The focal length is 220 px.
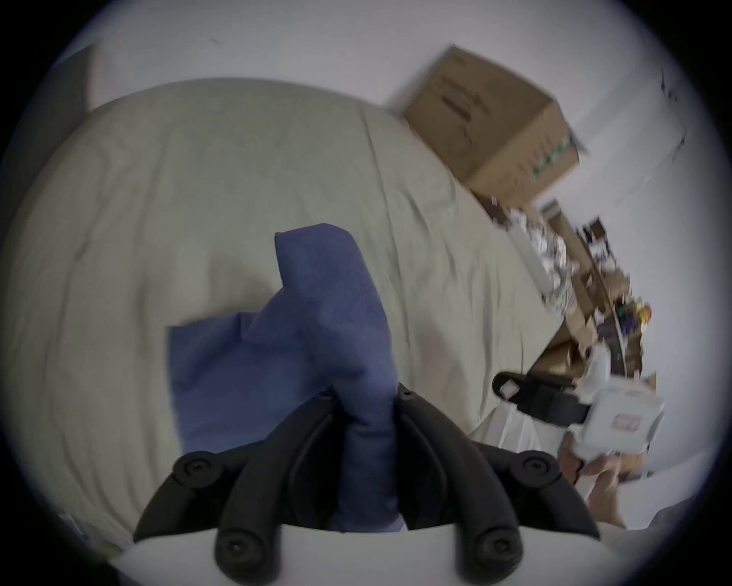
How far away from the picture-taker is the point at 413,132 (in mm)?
778

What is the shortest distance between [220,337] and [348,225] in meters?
0.226

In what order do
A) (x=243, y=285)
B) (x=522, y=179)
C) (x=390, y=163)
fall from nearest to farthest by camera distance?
(x=243, y=285)
(x=390, y=163)
(x=522, y=179)

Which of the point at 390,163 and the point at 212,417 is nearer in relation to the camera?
the point at 212,417

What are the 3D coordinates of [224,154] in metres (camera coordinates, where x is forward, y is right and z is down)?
(0.265, -0.240, -0.236)

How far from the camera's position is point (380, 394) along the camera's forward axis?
0.278ft

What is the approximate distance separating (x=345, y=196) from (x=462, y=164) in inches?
24.14

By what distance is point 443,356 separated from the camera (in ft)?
0.940

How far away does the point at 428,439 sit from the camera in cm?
6.2

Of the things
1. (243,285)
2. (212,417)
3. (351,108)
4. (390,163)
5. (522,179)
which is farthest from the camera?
(522,179)

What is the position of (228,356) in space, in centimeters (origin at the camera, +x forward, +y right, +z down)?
(16.1, -12.1, 5.5)

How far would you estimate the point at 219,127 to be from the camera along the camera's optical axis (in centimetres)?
28.8

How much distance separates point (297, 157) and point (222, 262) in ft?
0.837

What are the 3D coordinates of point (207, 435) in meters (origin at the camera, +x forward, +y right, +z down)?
(0.126, -0.135, 0.120)

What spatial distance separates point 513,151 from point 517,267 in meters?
0.419

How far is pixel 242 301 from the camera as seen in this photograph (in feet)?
0.648

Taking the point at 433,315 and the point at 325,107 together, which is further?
the point at 325,107

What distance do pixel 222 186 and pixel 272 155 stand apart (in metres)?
0.122

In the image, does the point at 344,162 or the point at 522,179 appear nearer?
the point at 344,162

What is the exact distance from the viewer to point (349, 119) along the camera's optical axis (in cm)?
53.3

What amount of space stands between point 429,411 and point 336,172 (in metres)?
0.400

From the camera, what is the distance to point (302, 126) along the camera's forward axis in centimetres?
39.9

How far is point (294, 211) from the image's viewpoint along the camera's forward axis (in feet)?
0.907
